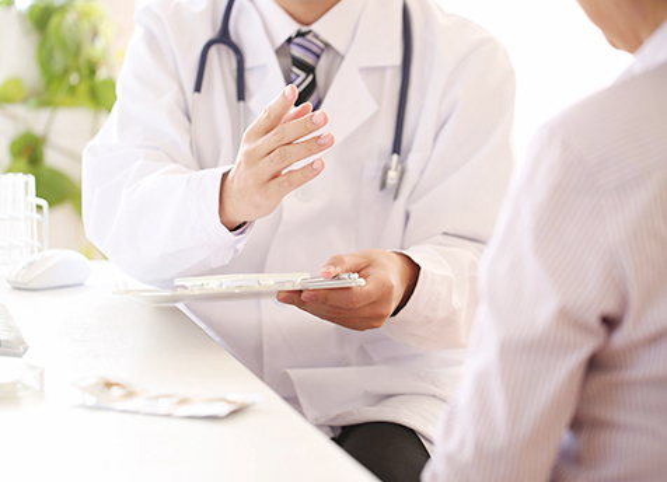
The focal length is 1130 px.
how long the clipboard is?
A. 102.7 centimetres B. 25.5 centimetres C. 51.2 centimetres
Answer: B. 25.5 centimetres
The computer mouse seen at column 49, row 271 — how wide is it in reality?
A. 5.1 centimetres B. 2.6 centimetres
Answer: A. 5.1 centimetres
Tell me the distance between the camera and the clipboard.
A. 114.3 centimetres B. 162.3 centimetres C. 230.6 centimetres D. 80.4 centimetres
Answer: A. 114.3 centimetres
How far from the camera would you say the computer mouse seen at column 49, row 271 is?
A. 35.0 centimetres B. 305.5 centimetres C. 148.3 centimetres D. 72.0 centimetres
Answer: C. 148.3 centimetres
